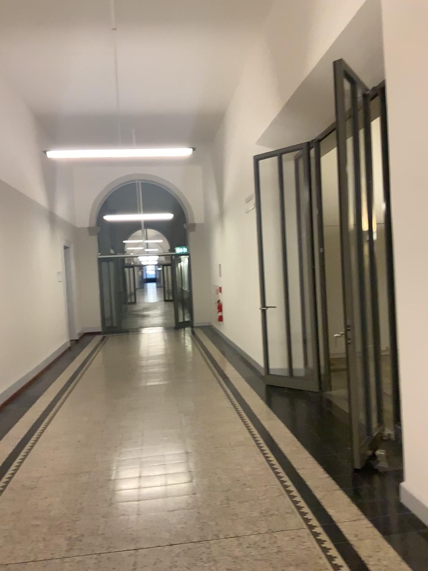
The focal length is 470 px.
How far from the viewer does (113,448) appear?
428 cm

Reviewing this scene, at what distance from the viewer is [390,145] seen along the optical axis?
2.93 metres

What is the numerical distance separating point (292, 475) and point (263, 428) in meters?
1.04

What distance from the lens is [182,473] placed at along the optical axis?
367cm

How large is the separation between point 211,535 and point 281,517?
18.2 inches

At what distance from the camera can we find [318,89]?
4.62 m

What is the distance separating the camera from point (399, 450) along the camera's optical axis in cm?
314

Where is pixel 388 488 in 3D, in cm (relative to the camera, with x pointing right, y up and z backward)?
(119, -143, -324)

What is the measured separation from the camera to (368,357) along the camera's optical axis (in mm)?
3936

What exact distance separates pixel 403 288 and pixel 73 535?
2.53m

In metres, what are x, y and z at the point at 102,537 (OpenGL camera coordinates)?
(-0.66, -1.54, -2.83)

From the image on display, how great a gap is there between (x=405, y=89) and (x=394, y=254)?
980 mm

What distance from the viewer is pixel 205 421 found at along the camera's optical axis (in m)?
4.86

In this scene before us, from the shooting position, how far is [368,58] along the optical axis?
387 cm

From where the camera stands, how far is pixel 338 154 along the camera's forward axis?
3.52 m

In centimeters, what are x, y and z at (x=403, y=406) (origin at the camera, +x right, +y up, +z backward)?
(122, -81, -303)

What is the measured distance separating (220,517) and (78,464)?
5.06 ft
